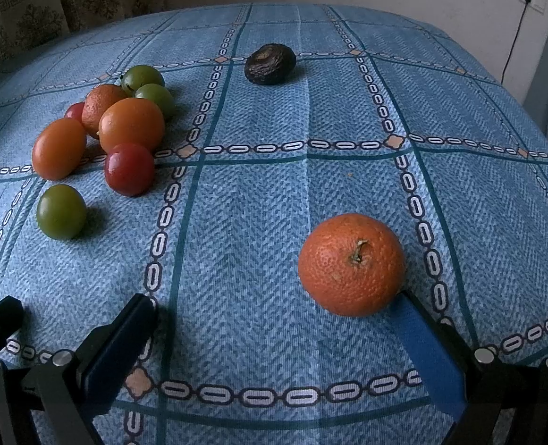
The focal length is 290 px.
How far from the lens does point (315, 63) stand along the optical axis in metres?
0.224

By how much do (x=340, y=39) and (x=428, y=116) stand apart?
0.146 m

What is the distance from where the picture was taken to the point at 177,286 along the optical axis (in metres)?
0.117

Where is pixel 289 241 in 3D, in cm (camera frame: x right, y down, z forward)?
(0.7, 0.8, 12.9)

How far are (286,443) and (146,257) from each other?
99 mm

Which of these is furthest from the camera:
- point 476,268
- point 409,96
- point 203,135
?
point 409,96

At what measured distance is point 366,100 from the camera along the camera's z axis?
19.1 cm

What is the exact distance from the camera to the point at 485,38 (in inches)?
32.33

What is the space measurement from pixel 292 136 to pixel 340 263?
102 millimetres

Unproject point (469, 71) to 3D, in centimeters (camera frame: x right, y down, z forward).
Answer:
(22.2, -16.7, 23.8)

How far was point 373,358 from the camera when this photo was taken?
0.320 ft

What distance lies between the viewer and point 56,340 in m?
0.097

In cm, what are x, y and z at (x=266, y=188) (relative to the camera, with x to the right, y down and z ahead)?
(-0.4, -1.7, 14.8)

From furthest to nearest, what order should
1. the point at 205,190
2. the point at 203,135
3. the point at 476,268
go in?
the point at 203,135, the point at 205,190, the point at 476,268

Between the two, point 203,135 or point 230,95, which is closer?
point 203,135

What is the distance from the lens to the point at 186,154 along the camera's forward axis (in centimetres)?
16.4

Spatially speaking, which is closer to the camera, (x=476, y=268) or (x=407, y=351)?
(x=407, y=351)

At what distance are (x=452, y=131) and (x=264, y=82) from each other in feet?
0.477

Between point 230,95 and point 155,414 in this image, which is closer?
point 155,414

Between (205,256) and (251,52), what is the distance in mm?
215

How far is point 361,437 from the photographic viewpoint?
0.261ft

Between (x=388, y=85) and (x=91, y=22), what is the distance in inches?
32.25

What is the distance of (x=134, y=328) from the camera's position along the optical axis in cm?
8.8
